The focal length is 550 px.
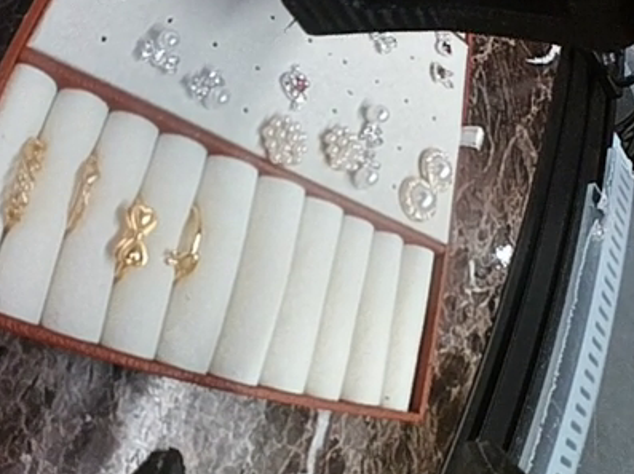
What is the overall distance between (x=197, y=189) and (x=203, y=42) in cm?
4.0

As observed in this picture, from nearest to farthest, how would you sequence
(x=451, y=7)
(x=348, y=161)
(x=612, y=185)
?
(x=451, y=7), (x=348, y=161), (x=612, y=185)

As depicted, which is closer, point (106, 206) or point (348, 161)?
point (106, 206)

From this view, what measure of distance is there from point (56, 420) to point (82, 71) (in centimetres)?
8.9

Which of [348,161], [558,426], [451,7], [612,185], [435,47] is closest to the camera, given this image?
[451,7]

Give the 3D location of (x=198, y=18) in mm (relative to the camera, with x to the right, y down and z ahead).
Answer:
(-32, -59, 139)

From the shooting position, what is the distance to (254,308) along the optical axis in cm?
14.2

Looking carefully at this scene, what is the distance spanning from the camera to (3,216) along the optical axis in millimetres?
107

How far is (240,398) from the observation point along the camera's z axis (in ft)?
0.53

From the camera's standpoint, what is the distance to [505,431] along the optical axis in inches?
9.70

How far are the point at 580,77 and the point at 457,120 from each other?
0.20m

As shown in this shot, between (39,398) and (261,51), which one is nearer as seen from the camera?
(39,398)

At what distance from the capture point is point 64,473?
5.01 inches

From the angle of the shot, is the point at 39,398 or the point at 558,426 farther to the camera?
the point at 558,426

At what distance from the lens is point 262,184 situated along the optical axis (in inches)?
5.79

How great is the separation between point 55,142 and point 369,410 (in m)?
0.12

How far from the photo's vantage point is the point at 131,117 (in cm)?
12.6

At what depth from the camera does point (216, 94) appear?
0.14m

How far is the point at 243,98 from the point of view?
0.14 meters

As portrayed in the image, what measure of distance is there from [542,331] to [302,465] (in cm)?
16.1

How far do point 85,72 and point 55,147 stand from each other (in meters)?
0.02

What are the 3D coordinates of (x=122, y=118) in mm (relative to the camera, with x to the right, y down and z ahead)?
(-47, -28, 125)

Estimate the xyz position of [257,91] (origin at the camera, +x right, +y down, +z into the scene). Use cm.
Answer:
(-1.6, -4.0, 14.8)
